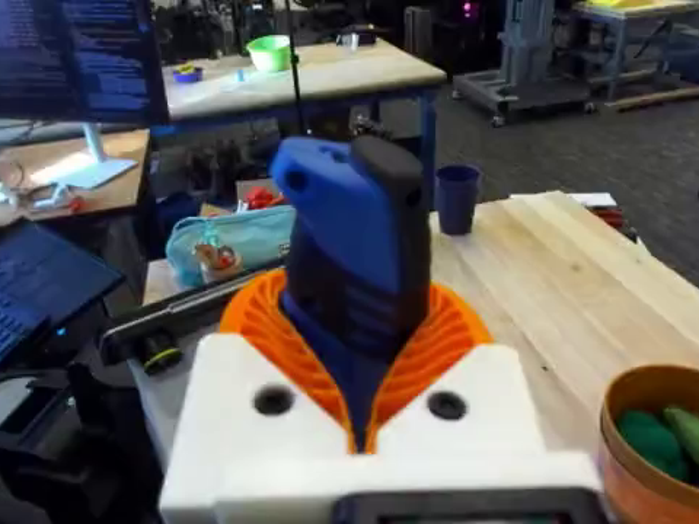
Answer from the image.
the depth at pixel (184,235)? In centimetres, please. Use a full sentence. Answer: The range from the camera to pixel (184,235) is 79.6 cm.
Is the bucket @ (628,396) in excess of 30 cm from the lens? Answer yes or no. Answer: yes
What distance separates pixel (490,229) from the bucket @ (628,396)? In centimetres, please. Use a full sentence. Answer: The distance from pixel (490,229) to the bucket @ (628,396) is 48.0 cm.
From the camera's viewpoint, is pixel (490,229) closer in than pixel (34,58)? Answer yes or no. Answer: yes
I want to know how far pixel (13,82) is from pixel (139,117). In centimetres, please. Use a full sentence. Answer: Pixel (13,82) and pixel (139,117) are 28.6 cm apart.
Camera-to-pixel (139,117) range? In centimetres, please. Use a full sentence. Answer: In this image, the depth of pixel (139,117) is roughly 119.0 cm.
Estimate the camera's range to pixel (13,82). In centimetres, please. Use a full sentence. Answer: As far as I can tell, pixel (13,82) is 117.2 cm from the camera.
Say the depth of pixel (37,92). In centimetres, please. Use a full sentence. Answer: Measured from the camera, pixel (37,92) is 118.0 cm away.
